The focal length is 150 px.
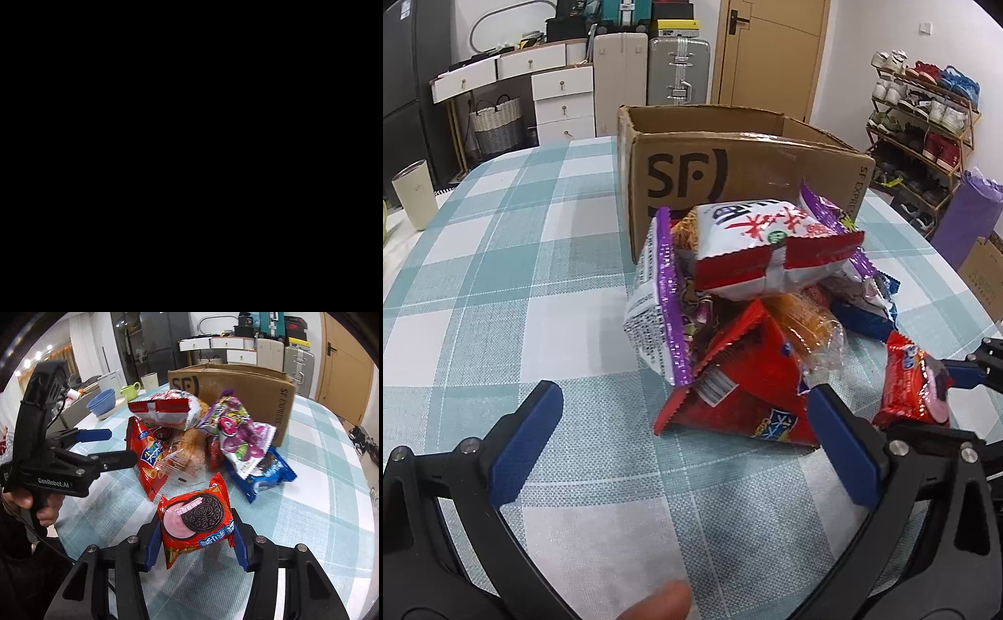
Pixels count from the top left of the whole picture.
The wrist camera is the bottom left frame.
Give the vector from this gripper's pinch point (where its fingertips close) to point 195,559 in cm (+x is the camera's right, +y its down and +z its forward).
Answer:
(-0.2, 5.0, 0.4)

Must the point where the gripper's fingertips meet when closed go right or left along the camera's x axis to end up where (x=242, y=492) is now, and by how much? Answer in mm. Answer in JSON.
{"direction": "right", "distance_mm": 59}

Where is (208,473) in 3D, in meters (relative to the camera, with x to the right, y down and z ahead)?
(0.017, -0.003, 0.204)

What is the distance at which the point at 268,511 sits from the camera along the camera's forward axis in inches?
6.31

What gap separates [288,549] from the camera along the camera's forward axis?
0.221 ft

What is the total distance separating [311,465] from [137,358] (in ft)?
11.979

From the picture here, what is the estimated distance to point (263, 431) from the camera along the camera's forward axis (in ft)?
0.586

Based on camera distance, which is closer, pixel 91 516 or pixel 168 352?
pixel 91 516

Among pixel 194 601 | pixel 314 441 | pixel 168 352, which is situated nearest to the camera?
pixel 194 601

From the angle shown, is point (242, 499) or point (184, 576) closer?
point (184, 576)

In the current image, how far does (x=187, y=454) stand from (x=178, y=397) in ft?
0.237

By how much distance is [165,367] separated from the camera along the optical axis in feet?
6.834

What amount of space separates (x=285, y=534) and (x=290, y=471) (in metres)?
0.084

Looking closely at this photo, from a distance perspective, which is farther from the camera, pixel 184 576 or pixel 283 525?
pixel 283 525

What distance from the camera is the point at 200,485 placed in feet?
0.634

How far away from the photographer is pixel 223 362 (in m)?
1.751

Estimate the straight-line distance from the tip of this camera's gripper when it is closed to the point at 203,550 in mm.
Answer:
43

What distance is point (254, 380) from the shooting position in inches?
6.23

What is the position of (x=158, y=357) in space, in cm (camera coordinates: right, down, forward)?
(-70.7, -220.5, 196.5)

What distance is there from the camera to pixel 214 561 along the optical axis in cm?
13.1

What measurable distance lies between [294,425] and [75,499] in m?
0.492

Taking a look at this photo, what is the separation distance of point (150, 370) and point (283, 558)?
3261 mm

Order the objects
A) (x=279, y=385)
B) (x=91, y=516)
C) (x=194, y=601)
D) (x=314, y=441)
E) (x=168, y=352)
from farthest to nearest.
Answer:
(x=168, y=352) → (x=314, y=441) → (x=91, y=516) → (x=279, y=385) → (x=194, y=601)

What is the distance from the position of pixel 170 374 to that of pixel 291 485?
276mm

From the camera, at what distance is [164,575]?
0.405 feet

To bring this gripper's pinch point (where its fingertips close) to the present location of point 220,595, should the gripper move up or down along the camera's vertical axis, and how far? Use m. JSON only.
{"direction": "down", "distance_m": 0.080}

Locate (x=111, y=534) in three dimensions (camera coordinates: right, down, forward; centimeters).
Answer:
(-11.1, 7.5, 15.5)
